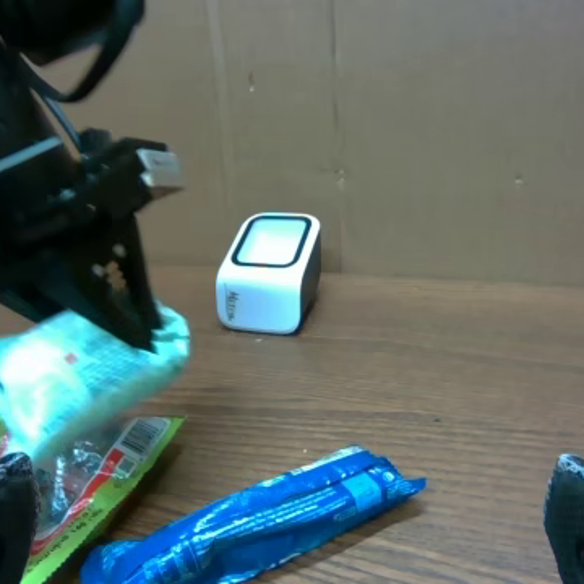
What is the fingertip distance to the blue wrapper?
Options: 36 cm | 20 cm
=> 20 cm
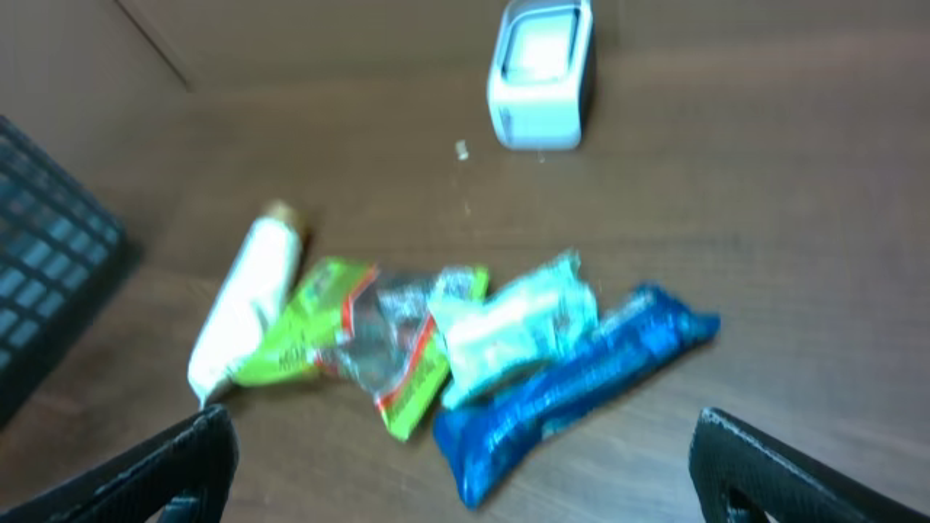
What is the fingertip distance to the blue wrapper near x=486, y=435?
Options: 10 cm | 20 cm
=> 20 cm
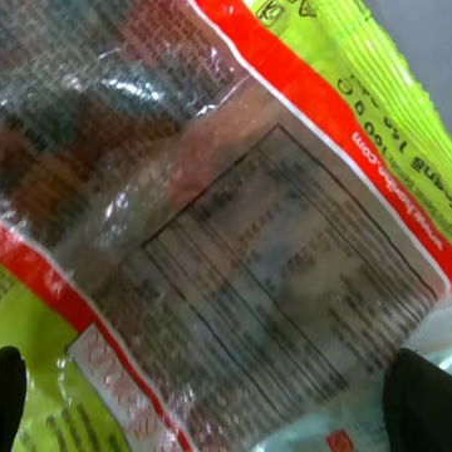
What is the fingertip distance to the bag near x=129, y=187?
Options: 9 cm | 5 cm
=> 5 cm
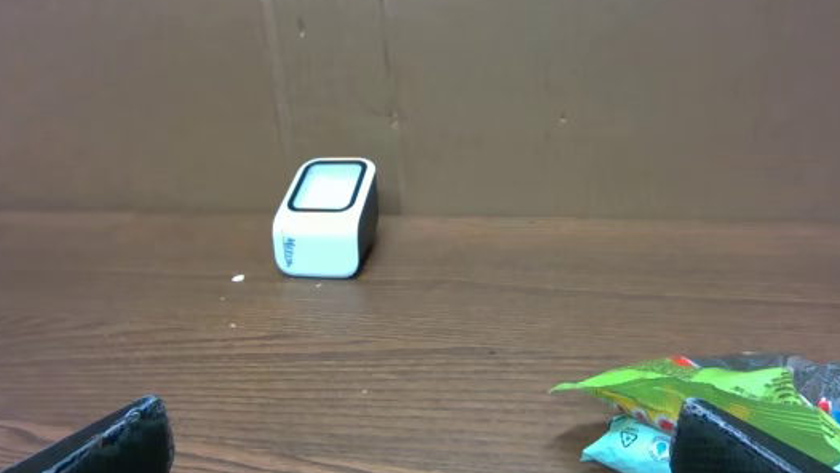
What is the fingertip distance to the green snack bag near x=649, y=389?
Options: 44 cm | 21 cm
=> 21 cm
